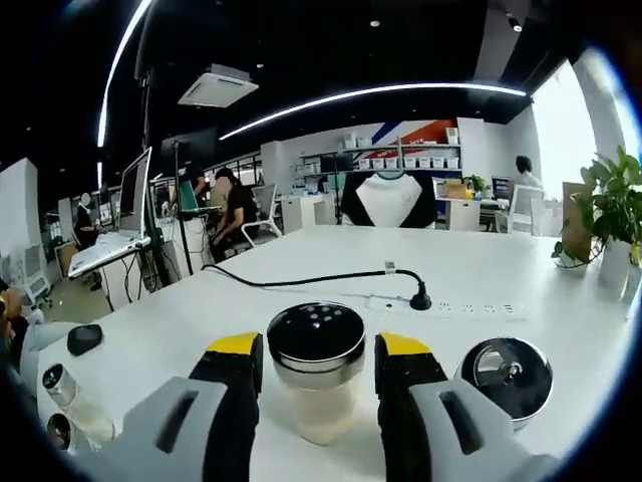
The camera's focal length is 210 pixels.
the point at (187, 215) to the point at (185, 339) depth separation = 130.8 centimeters.
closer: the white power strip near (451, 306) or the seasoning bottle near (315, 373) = The seasoning bottle.
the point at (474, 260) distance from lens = 43.2 centimeters.
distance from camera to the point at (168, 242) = 154.1 centimeters.
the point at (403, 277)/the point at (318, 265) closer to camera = The point at (403, 277).
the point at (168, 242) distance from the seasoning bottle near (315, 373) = 197.7 centimeters.
